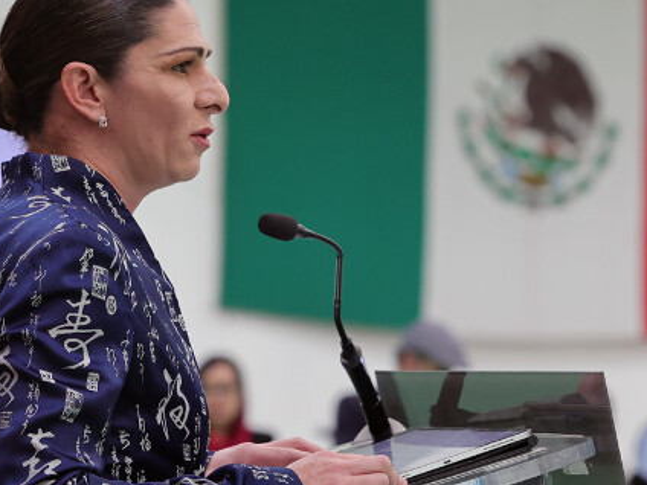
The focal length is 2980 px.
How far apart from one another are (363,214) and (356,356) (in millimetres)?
10714

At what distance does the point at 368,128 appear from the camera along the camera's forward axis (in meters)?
14.4

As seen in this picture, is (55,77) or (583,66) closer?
(55,77)

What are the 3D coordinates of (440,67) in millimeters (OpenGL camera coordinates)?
(597, 893, -15225)

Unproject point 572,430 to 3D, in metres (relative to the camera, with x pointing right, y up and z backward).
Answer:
(0.28, -0.21, -3.35)

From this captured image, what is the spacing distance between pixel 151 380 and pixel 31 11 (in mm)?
431

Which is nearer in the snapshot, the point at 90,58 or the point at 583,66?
the point at 90,58

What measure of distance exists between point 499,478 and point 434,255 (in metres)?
12.1

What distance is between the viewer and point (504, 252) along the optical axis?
15.5 m

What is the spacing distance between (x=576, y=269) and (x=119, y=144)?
1293 centimetres

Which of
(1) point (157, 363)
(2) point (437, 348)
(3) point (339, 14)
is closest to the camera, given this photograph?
(1) point (157, 363)

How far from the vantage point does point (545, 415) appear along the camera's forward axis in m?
3.41

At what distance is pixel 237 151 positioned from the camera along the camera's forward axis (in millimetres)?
13576

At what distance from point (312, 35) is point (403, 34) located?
0.80 meters

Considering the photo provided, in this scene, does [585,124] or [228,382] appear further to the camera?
[585,124]

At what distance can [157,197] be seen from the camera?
13.5 metres

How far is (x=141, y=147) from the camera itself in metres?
2.81

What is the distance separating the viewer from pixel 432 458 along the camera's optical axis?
3003 mm

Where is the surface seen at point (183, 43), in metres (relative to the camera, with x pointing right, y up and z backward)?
(-0.13, 0.19, -2.82)

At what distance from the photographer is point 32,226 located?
251 centimetres

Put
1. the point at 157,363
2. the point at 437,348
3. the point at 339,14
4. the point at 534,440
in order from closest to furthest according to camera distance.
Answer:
the point at 157,363, the point at 534,440, the point at 437,348, the point at 339,14

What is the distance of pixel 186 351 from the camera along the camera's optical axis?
105 inches

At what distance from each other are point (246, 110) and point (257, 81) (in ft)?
0.53
